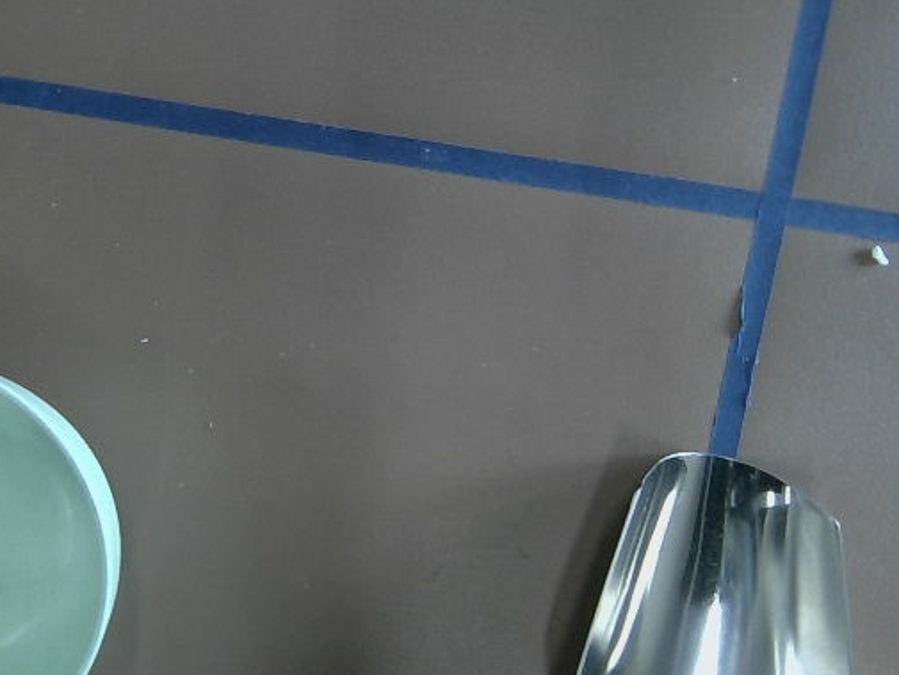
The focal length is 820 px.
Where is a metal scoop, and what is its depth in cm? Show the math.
Pixel: (714, 634)
Edges: (591, 624), (848, 624)
Size in the image = 848 - 591 = 257 px
Actual size ≈ 8.9 cm
Depth = focal length · actual size / size in the image = 820 · 8.9 / 257 = 28.4 cm
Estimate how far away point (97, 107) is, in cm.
30.2
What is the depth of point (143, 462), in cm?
31.1
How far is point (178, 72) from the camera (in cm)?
29.9
